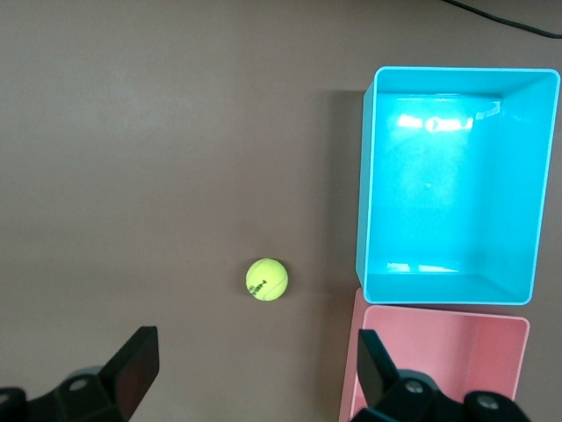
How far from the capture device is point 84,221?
1.689ft

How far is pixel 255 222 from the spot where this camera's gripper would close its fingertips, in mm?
362

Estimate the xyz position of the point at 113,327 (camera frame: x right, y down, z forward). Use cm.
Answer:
(-28.3, 19.2, 56.3)

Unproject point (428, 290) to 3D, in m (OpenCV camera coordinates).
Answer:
(0.214, 0.116, 0.500)

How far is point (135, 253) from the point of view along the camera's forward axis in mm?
527

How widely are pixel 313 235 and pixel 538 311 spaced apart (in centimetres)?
40.8

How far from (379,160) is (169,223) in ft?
1.095

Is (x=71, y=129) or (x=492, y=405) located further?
(x=71, y=129)

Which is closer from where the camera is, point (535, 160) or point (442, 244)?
point (535, 160)

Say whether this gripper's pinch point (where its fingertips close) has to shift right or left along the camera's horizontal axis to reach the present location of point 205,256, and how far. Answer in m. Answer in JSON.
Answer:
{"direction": "left", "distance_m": 0.111}

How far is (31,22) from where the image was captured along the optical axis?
1.508 feet

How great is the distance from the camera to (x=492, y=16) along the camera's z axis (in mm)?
494

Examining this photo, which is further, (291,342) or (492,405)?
(291,342)

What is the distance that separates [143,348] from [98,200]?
44.0 cm

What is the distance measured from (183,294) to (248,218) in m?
0.164

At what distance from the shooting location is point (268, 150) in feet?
1.640

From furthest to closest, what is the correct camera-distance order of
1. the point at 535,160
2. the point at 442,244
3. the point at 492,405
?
the point at 442,244 → the point at 535,160 → the point at 492,405

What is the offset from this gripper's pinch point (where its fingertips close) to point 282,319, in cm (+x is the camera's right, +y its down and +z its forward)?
(0.9, 11.8, 40.0)

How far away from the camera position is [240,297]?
1.807 ft

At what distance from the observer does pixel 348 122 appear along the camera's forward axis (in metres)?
0.501

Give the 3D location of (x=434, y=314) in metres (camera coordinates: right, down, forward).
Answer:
(0.249, 0.168, 0.558)

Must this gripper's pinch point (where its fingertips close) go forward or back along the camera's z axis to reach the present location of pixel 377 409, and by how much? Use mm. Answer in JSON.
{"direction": "back", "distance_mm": 69}

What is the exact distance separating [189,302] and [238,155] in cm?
25.2

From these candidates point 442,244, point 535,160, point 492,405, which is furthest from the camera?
point 442,244

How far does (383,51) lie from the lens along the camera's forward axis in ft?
1.594

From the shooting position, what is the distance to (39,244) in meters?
0.523

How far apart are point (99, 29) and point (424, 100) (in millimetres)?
473
